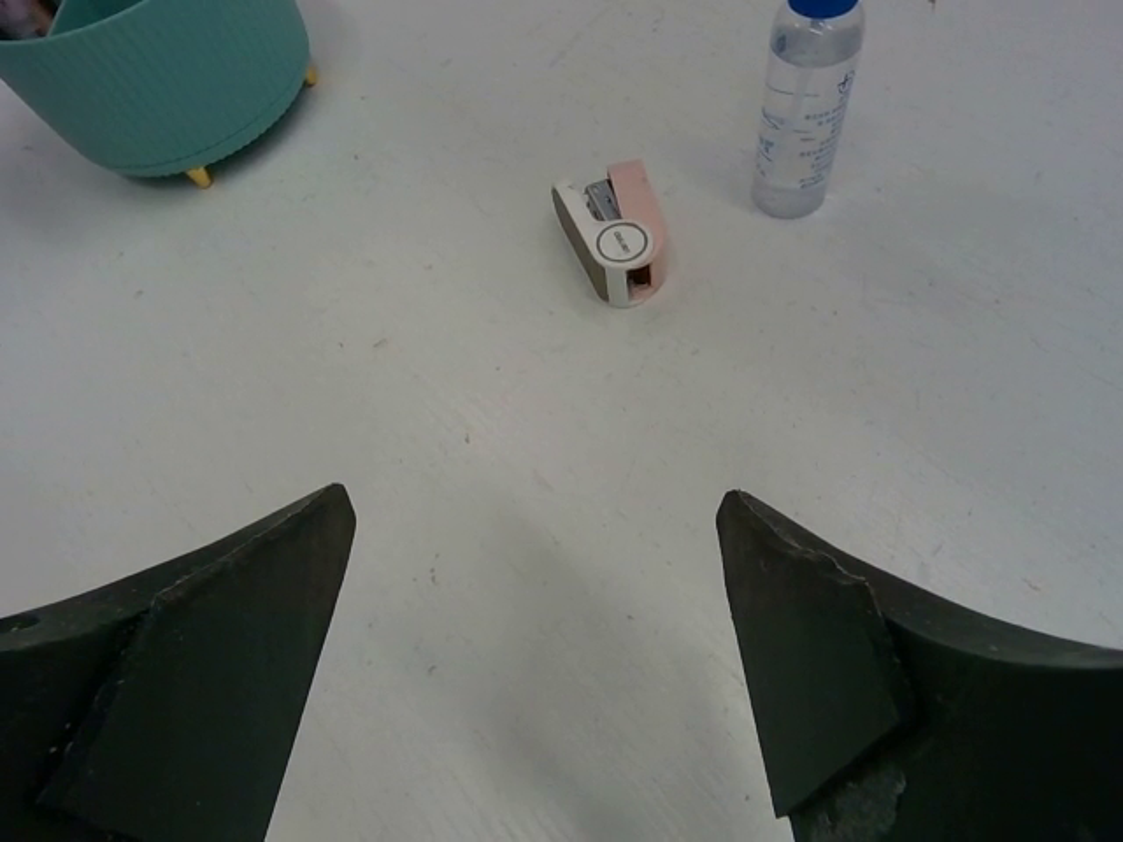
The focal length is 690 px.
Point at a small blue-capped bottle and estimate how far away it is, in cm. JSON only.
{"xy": [816, 34], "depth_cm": 23.0}
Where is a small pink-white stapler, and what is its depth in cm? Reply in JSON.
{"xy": [615, 227], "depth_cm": 28.2}
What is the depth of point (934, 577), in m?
0.23
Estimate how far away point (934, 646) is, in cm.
6.9
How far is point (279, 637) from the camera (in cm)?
11.3
